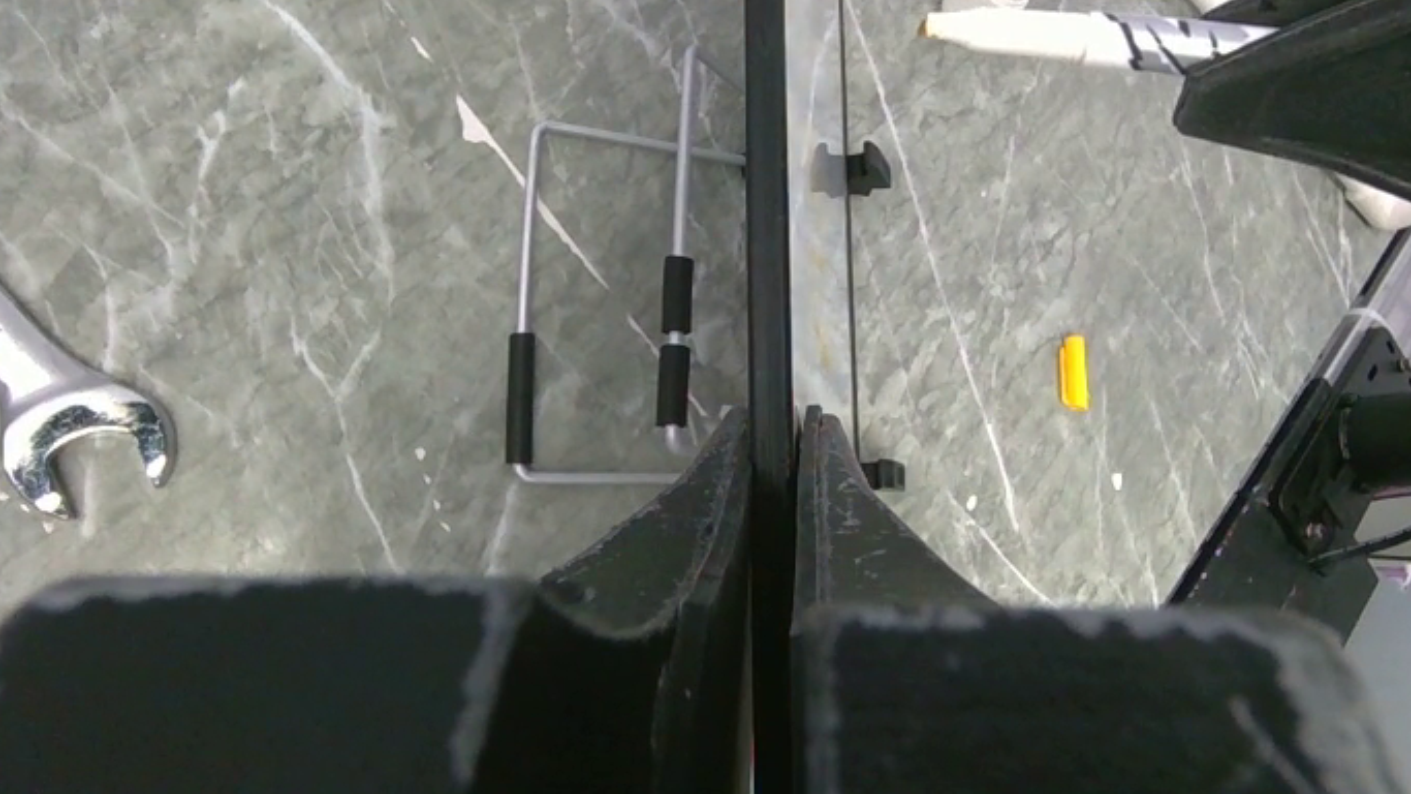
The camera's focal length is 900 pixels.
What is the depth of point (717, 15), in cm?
44.3
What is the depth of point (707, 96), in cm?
43.1
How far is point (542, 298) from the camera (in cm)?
37.4
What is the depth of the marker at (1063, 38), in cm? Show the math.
Actual span ~ 5.6 cm
Opposite edges: (920, 29), (1233, 50)
Apparent span = sqrt((1233 - 920)**2 + (50 - 29)**2) = 314 px
Distance = focal length * actual span / apparent span = 900 * 5.6 / 314 = 16.1 cm
